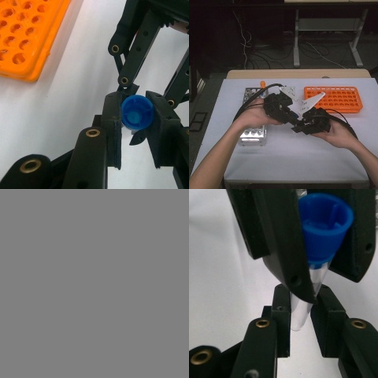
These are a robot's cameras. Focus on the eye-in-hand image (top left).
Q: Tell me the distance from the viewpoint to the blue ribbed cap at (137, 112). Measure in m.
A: It's about 0.092 meters away.
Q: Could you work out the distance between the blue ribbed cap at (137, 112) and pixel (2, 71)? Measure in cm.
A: Around 21.0 centimeters, point to point.
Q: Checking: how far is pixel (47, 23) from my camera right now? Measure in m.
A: 0.259 meters or so.
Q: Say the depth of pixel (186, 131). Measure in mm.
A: Pixel (186, 131) sits about 68 millimeters away.
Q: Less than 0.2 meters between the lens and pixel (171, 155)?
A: yes
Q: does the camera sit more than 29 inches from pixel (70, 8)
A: no
